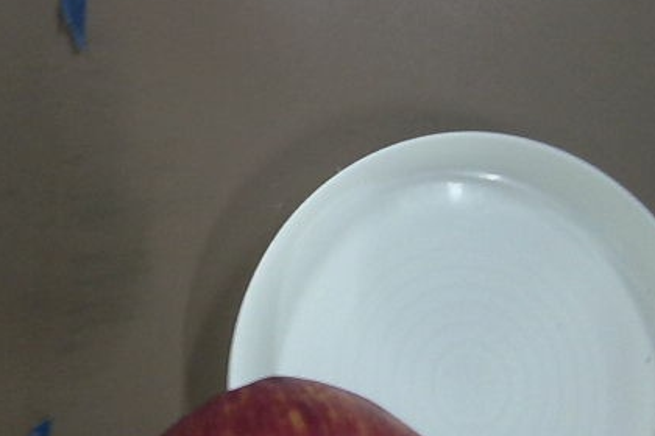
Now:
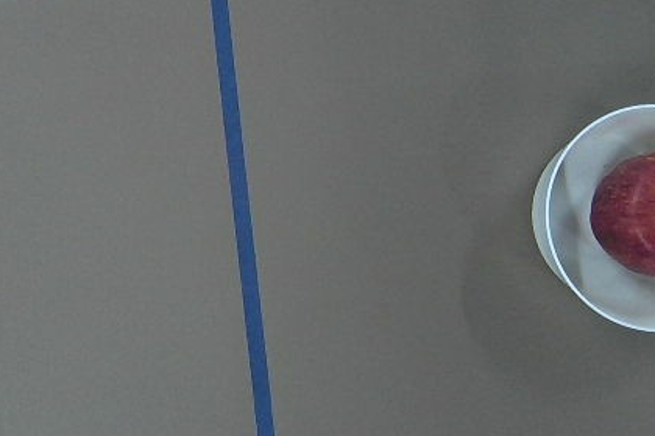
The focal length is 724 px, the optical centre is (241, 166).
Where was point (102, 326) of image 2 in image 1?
out of view
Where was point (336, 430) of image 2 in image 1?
out of view
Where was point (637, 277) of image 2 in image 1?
out of view
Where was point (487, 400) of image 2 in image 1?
out of view
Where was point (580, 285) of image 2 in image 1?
out of view
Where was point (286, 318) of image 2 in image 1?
out of view
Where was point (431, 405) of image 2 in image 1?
out of view
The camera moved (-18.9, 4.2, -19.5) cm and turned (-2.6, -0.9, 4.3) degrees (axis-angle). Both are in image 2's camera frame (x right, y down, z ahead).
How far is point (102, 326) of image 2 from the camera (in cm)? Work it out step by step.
Match in image 1: out of view, so can't triangulate
Depth ≈ 42.0 cm
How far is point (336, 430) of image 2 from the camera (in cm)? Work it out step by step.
Match in image 1: out of view, so can't triangulate
Depth ≈ 42.1 cm
